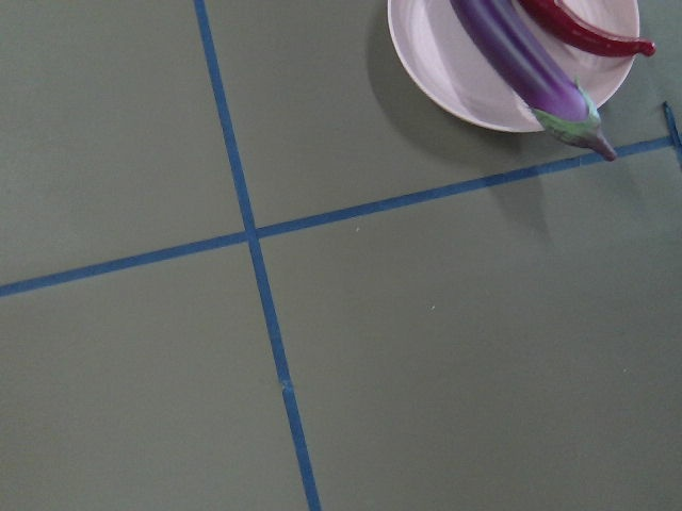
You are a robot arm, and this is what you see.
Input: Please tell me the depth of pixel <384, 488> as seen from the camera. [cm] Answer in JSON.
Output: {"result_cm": 41.4}
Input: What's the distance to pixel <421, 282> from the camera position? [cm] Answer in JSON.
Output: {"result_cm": 43.7}
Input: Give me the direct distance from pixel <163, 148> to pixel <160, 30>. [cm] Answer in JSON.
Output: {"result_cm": 11.6}
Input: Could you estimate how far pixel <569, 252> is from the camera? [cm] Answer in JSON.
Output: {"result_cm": 44.3}
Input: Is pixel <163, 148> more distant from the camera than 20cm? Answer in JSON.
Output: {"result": true}
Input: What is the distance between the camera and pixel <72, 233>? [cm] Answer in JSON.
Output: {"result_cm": 43.7}
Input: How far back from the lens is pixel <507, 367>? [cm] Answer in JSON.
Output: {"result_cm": 42.9}
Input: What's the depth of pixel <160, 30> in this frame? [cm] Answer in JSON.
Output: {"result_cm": 46.4}
